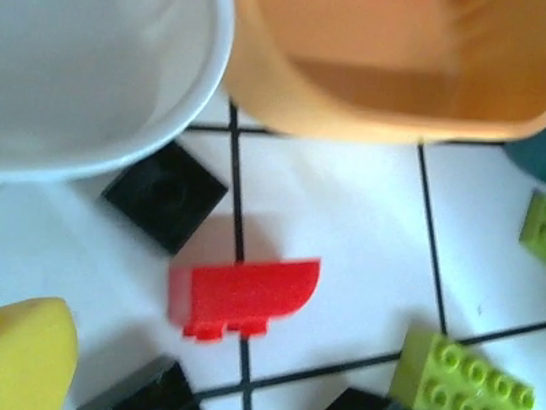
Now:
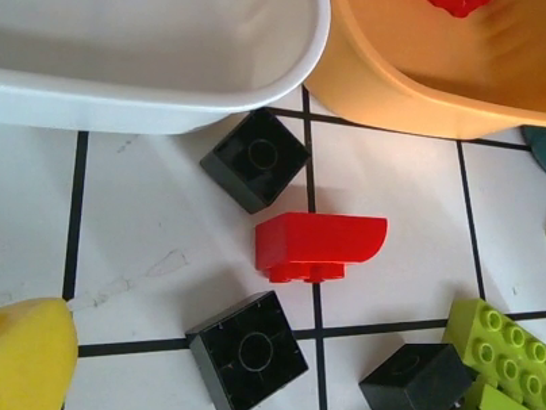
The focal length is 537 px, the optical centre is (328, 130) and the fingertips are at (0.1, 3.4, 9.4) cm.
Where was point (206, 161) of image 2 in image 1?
[103, 198]
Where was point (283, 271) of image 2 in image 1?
[194, 329]
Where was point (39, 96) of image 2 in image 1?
out of view
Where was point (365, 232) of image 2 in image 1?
[291, 280]
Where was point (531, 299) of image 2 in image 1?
[499, 317]
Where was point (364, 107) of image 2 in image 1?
[300, 120]
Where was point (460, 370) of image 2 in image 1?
out of view
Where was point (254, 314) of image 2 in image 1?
[153, 391]
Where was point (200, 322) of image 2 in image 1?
[91, 399]
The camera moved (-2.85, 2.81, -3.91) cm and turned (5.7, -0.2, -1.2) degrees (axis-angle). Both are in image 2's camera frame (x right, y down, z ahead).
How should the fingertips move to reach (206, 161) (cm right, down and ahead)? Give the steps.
Same point in image 1: (103, 198)
Lens distortion: small
Corrected for the turn = (103, 198) rotated by (-5.7, 0.2, 1.2) degrees = (99, 248)
Parallax in x = 99 - 206 = -107 px
Pixels from centre = 99 - 328 = -229 px
Depth = (focal length * move right - pixels from centre * move ahead) / parallax = (537 * (-2.85) - (-229) * (-3.91)) / (-107) = (-1530.45 - 895.39) / (-107) = -2425.84 / (-107) = 22.7 cm
Right of the camera = (x - centre x) * depth / focal length = (206 - 328) * 22.7 / 537 = -5.2 cm
Down from the camera = (y - centre y) * depth / focal length = (161 - 130) * 22.7 / 537 = 1.3 cm
Offset = (right, down, depth) - fingertips = (-5.2, 1.3, 22.7) - (0.1, 3.4, 9.4) = (-5.3, -2.1, 13.3) cm
Would closing now pinch that exact spot? no
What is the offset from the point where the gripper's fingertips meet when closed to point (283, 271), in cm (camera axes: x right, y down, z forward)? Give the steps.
Same point in image 1: (194, 329)
Lens distortion: small
Corrected for the turn = (194, 329) rotated by (-5.7, 0.2, 1.2) degrees = (185, 389)
Parallax in y = 389 - 271 = 118 px
Pixels from centre = 389 - 130 = 259 px
Depth = (focal length * move down - pixels from centre * move ahead) / parallax = (537 * 2.81 - 259 * (-3.91)) / 118 = (1508.97 - (-1012.69)) / 118 = 2521.66 / 118 = 21.4 cm
Right of the camera = (x - centre x) * depth / focal length = (283 - 328) * 21.4 / 537 = -1.8 cm
Down from the camera = (y - centre y) * depth / focal length = (271 - 130) * 21.4 / 537 = 5.6 cm
Offset = (right, down, depth) - fingertips = (-1.8, 5.6, 21.4) - (0.1, 3.4, 9.4) = (-1.9, 2.2, 12.0) cm
Would closing now pinch that exact spot? no
